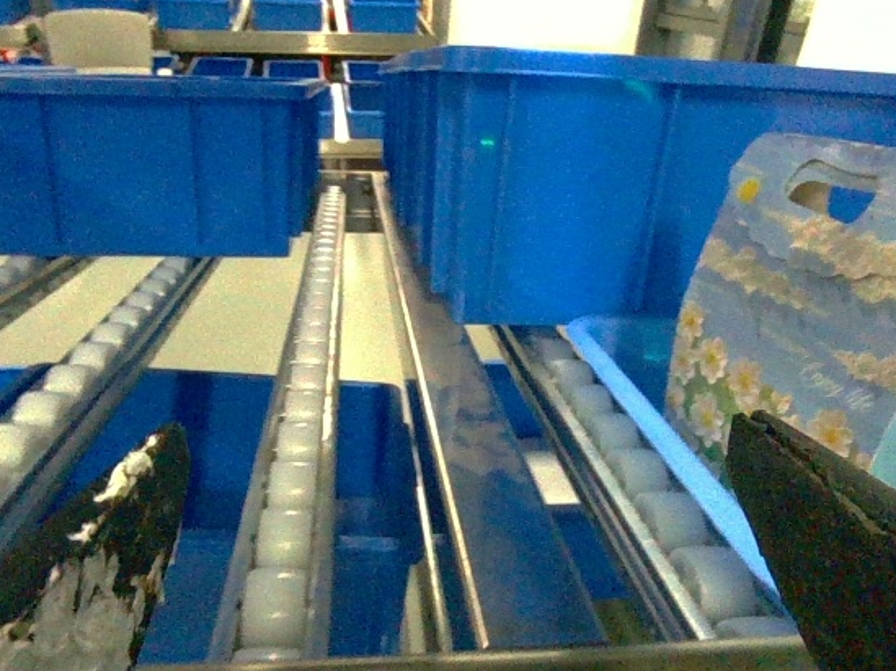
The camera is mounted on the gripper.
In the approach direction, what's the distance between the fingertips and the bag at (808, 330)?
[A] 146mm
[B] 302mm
[A] 146mm
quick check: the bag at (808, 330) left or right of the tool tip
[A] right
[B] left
[A] right
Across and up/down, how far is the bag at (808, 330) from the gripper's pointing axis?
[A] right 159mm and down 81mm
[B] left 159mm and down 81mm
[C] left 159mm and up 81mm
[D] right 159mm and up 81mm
[A] right 159mm and down 81mm
